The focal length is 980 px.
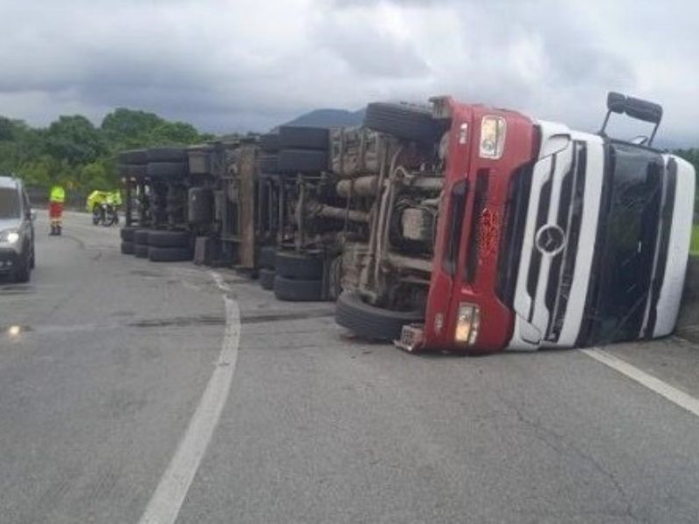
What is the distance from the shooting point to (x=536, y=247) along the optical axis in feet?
26.8

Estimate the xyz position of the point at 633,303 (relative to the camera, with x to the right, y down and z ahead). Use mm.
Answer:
(2539, 370, 8767)

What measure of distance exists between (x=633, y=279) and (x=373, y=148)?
3.25 m

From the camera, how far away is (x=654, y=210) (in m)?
8.66

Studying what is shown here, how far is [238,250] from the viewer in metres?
17.2

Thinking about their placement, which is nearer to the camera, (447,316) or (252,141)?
(447,316)

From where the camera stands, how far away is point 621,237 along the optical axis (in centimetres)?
848

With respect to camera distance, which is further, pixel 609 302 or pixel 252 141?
pixel 252 141

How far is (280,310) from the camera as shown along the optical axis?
1211cm

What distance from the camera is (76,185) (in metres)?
76.7

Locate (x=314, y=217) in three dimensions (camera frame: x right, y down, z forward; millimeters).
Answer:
(-456, -583, 12978)

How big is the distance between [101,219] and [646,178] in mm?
36057

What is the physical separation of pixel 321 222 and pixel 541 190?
5.29 m

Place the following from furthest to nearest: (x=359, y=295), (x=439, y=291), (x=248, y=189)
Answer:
1. (x=248, y=189)
2. (x=359, y=295)
3. (x=439, y=291)

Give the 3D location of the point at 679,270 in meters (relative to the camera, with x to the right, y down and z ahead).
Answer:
(3.04, 0.08, 9.04)

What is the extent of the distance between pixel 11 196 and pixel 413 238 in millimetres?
10557

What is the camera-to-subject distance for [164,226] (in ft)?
70.2

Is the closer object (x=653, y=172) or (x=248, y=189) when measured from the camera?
(x=653, y=172)

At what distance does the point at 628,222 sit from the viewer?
8.49 m

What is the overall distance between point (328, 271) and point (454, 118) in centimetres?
495

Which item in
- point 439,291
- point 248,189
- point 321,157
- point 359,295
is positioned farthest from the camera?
point 248,189

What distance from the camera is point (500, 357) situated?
834cm

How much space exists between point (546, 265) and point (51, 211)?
28.2 meters
